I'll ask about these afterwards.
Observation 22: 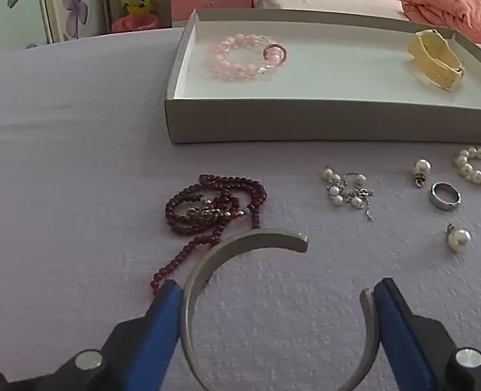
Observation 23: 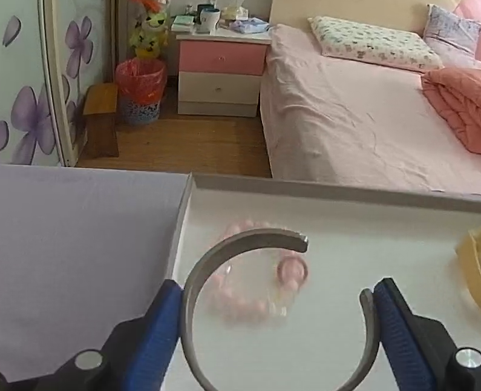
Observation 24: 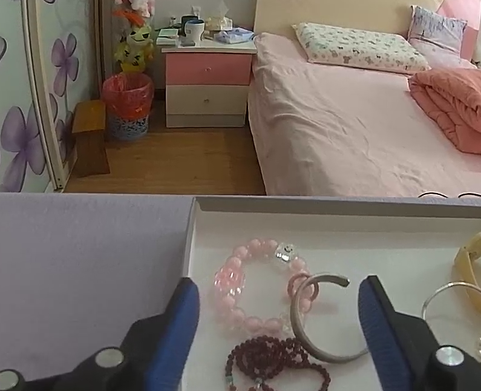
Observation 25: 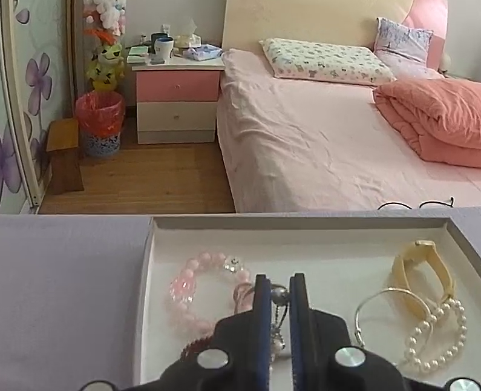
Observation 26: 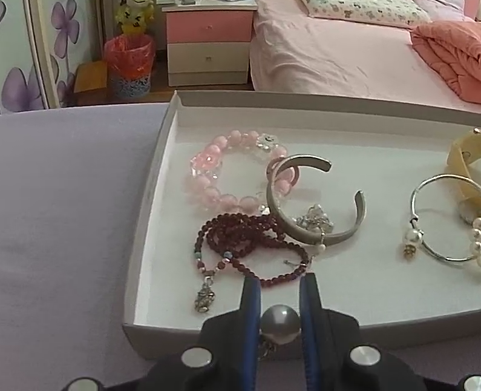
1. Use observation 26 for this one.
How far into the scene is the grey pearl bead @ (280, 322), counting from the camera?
11.1 centimetres
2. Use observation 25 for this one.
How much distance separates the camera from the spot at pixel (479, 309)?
30.4 centimetres
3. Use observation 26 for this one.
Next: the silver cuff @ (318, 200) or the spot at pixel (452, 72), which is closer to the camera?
The silver cuff @ (318, 200)
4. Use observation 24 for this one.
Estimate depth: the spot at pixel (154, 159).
171.4 centimetres
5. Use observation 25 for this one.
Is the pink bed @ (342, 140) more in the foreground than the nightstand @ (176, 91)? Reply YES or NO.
YES
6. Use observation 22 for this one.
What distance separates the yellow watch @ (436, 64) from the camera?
31.0 centimetres
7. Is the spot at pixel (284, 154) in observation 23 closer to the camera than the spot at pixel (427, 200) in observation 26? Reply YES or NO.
NO
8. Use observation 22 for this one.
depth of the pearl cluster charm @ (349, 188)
22.2 centimetres
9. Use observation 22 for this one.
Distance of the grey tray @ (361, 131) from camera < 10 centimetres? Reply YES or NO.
NO
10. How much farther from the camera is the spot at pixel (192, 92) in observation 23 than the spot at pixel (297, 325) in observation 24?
165.6 centimetres
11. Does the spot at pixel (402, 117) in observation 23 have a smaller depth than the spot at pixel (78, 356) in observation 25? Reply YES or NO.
NO
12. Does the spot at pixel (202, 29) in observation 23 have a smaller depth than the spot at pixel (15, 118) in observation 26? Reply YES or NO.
NO
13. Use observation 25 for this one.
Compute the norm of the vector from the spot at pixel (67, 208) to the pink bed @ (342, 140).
117.4 centimetres
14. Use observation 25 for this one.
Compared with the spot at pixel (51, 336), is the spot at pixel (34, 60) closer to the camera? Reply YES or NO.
NO
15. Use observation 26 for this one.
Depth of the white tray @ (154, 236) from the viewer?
21.9 centimetres
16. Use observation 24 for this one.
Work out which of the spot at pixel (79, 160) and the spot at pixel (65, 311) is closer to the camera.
The spot at pixel (65, 311)
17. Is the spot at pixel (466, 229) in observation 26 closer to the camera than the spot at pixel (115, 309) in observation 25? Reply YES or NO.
YES
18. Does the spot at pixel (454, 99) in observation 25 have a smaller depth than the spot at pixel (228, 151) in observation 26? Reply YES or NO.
NO
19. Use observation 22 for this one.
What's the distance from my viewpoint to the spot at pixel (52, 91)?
32.1 centimetres
